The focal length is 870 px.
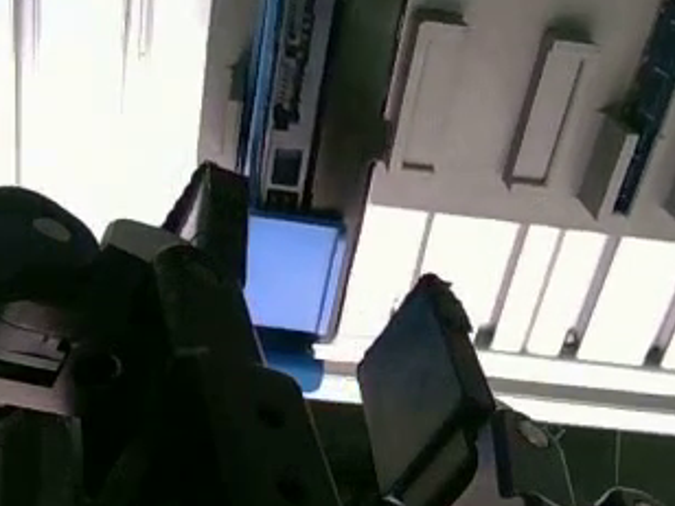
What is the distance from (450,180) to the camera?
0.34 metres

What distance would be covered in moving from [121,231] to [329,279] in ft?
0.22

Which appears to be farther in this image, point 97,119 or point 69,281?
point 97,119

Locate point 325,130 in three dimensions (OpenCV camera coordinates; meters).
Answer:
(-0.003, -0.024, 0.175)

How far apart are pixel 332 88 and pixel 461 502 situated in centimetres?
8.7

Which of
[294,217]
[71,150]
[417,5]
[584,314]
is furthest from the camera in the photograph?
[584,314]

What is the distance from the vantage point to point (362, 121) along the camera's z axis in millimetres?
175

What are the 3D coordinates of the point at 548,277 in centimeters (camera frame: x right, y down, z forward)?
(8.9, 1.1, 37.9)

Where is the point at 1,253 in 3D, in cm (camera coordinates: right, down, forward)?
(-3.9, 0.0, 9.8)

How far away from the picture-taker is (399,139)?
32.2 cm

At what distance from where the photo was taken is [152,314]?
108 mm

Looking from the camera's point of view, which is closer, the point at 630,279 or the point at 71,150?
the point at 71,150

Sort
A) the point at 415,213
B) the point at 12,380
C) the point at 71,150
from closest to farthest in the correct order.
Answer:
the point at 12,380 → the point at 71,150 → the point at 415,213

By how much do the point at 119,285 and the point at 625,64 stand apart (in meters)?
0.27

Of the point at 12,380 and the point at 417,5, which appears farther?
the point at 417,5

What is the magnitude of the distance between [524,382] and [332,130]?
0.26 metres

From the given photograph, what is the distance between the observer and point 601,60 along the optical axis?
327mm

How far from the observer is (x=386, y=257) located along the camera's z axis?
368 mm

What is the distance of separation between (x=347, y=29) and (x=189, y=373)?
0.304 ft

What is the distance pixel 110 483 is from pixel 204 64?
0.806ft

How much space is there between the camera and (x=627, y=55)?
328 mm

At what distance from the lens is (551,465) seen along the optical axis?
0.12 metres

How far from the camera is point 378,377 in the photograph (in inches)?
6.11
